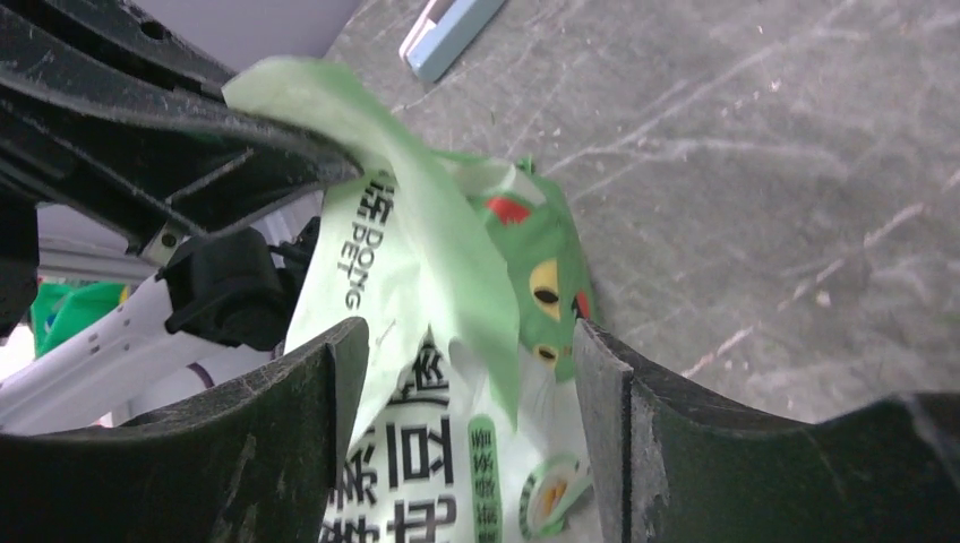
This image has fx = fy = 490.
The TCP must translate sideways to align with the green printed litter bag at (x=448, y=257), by 8 millimeters to the left.
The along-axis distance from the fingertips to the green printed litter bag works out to 30 millimeters.
